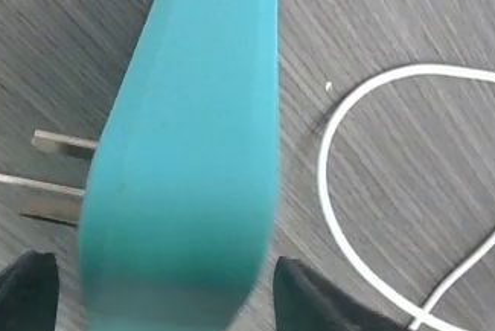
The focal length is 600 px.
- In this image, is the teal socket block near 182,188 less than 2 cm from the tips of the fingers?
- No
